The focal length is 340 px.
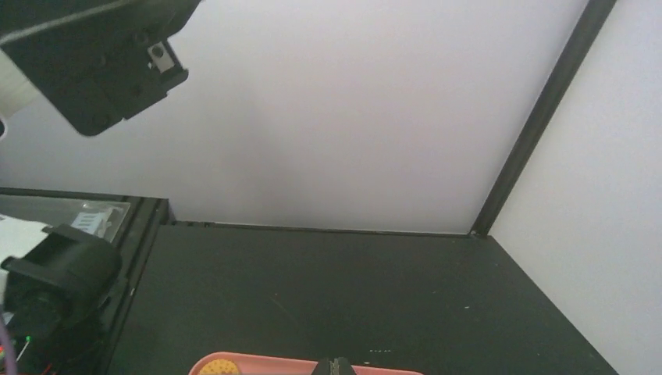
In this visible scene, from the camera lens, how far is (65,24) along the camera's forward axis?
117mm

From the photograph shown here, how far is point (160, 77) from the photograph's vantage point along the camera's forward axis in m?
0.17

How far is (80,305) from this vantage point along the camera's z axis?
30.8 centimetres

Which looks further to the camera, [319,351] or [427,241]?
[427,241]

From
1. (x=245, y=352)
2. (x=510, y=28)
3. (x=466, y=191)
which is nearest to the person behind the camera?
(x=245, y=352)

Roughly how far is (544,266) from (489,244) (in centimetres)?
11.7

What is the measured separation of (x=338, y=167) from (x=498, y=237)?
1.420 ft

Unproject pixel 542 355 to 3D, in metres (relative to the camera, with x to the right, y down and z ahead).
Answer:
(0.335, 0.258, 0.519)

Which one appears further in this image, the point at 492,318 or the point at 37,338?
the point at 492,318

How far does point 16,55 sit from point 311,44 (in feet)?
1.56

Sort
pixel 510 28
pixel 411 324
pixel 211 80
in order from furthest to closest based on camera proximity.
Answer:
1. pixel 510 28
2. pixel 211 80
3. pixel 411 324

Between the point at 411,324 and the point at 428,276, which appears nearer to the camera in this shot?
the point at 411,324

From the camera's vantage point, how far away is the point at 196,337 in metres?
0.43

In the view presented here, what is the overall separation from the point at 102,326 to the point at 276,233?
1.012 ft

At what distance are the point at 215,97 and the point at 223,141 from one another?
0.08 meters

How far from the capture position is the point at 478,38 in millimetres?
600

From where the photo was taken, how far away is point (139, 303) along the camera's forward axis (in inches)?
17.66

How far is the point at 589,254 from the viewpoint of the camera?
23.44 inches

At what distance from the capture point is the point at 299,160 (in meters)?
0.66

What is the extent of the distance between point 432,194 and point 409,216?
2.86 inches

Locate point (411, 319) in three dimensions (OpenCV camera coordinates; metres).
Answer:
(0.130, 0.204, 0.524)

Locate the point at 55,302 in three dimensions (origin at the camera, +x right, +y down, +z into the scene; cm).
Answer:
(-23.9, 10.1, 29.5)

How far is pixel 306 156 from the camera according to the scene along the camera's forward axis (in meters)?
0.66
